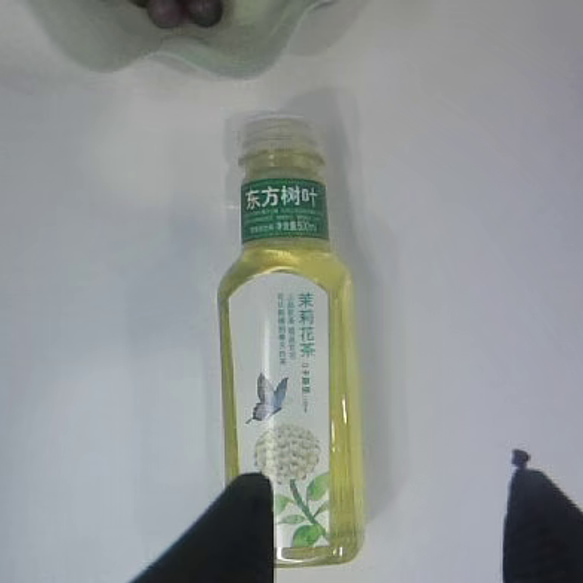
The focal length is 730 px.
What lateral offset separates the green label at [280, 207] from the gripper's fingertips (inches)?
It comes to 2 in left.
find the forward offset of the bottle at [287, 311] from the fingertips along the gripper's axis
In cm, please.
Something like 20 cm.
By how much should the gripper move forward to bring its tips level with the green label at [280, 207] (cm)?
Close to 23 cm.
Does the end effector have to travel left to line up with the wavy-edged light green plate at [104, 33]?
yes
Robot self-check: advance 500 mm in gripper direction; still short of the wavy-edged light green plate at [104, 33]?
no
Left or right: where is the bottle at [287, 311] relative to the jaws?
Left, as far as I can tell.
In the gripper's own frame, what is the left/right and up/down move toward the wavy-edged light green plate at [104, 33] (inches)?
Shift 5 in left and 3 in up.
